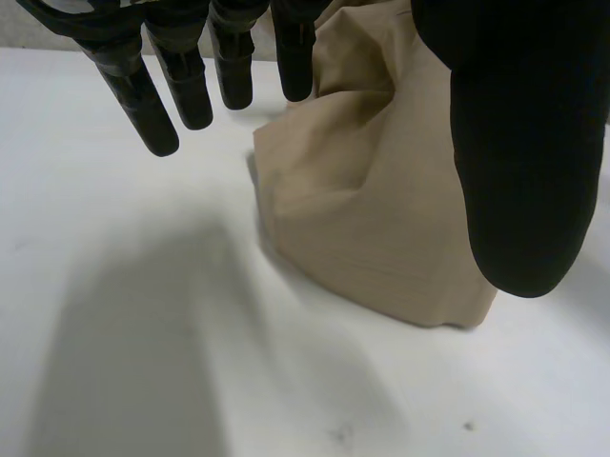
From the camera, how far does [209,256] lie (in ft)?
1.10

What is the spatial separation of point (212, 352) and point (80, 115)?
0.36 metres

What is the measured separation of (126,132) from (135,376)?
1.004 ft

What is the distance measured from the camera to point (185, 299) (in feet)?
0.99

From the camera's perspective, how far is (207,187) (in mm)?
403

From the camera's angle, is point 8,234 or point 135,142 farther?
point 135,142

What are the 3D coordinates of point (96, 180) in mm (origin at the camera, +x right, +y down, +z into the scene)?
(-215, -53, 382)

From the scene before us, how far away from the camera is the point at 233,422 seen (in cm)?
24.4

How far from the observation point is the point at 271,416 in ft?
0.81

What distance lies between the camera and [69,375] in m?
0.25

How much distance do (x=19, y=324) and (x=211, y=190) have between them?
202mm

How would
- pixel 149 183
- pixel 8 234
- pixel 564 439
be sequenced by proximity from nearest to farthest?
pixel 564 439 < pixel 8 234 < pixel 149 183

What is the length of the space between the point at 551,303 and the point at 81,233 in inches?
16.82

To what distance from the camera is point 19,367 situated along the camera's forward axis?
0.25 m

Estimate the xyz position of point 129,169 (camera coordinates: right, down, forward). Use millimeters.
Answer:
(-191, -67, 402)

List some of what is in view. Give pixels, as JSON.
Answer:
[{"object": "shorts", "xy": [372, 219]}]

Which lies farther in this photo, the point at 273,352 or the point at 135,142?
the point at 135,142

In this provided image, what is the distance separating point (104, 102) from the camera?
1.599 ft
